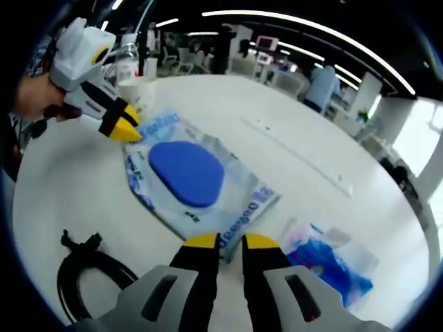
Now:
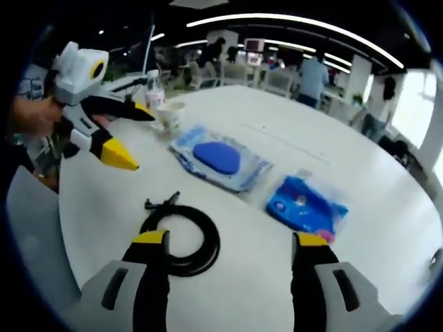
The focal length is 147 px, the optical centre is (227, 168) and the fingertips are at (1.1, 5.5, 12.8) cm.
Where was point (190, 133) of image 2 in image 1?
[155, 123]
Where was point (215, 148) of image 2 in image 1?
[186, 154]
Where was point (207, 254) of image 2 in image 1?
out of view
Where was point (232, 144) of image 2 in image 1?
[216, 149]
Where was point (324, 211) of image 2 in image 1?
[342, 285]
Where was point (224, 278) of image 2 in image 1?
out of view
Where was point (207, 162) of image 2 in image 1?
[164, 179]
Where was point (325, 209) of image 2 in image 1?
[344, 283]
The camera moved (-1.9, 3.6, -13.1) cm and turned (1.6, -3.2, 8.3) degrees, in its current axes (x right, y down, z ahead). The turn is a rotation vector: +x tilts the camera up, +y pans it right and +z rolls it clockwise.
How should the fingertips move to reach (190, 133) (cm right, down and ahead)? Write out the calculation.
Match in image 1: (155, 123)
Lens distortion: too large to triangulate
Depth ≈ 33.5 cm
Right of the camera ≈ -8.8 cm
Down from the camera ≈ -8.3 cm
From the fingertips = (right, down, depth) − fingertips = (-8.8, -8.3, 33.5) − (1.1, 5.5, 12.8) = (-9.9, -13.8, 20.7) cm
Between the fingers? no
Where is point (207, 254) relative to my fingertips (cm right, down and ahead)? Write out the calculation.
Match in image 1: out of view, so can't triangulate
Depth ≈ 15.8 cm
Right of the camera ≈ -2.5 cm
Down from the camera ≈ 10.7 cm
From the fingertips = (right, down, depth) − fingertips = (-2.5, 10.7, 15.8) − (1.1, 5.5, 12.8) = (-3.6, 5.2, 3.0) cm
Between the fingers? no
